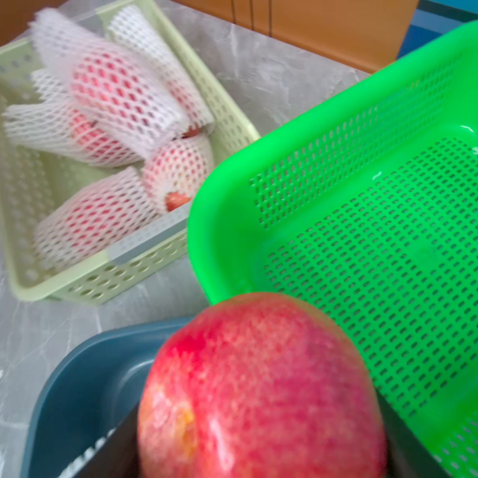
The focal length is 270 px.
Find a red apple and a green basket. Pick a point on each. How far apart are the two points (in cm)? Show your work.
Red apple: pixel (259, 400), depth ≈ 5.8 cm
Green basket: pixel (445, 206), depth ≈ 28.5 cm
Difference across the image ≈ 20.4 cm
Depth difference = 28.5 − 5.8 = 22.7 cm
Straight-line distance = √(difference across the image² + depth difference²) = √(20.4² + 22.7²) = 30.5 cm
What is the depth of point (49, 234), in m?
0.223
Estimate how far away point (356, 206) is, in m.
0.293
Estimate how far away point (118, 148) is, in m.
0.296
